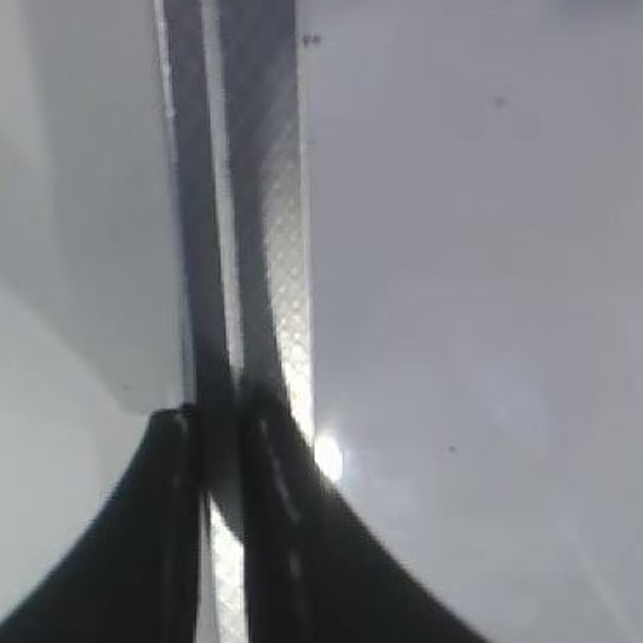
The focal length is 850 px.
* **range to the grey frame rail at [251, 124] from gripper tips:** 5 cm
